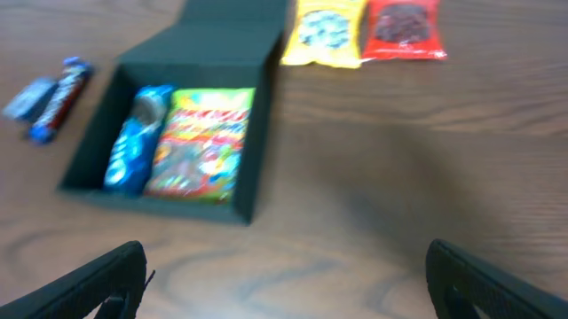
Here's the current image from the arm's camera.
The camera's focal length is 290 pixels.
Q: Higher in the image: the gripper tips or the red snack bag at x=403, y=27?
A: the red snack bag at x=403, y=27
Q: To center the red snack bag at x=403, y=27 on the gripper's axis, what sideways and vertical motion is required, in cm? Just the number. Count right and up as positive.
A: (17.5, 7.1)
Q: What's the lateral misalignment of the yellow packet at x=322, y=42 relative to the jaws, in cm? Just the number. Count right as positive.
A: 5.9
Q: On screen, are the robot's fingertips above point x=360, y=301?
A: yes
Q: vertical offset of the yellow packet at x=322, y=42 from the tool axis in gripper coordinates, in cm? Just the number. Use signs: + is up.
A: 5.0
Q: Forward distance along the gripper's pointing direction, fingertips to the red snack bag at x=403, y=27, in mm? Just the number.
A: 387
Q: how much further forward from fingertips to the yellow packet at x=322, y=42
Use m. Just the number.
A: 0.390
